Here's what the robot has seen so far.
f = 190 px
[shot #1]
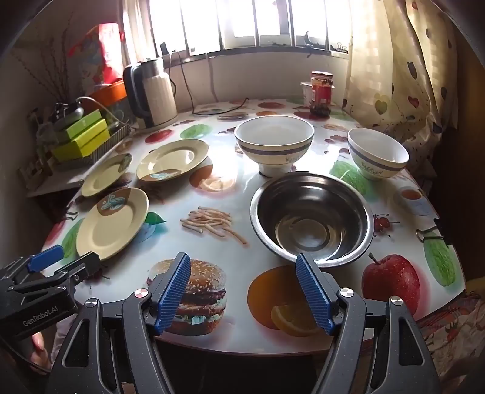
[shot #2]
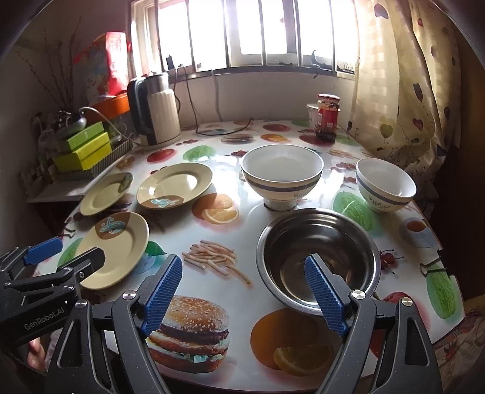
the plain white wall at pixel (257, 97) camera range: 0.639 metres
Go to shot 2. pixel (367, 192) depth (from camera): 0.221 metres
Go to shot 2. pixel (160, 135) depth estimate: 0.507 metres
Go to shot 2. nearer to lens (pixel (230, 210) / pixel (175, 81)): Pixel (230, 210)
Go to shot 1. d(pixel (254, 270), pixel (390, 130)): 0.644 metres
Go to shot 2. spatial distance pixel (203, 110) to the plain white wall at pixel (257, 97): 0.228 metres
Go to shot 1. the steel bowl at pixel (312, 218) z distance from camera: 0.210 metres
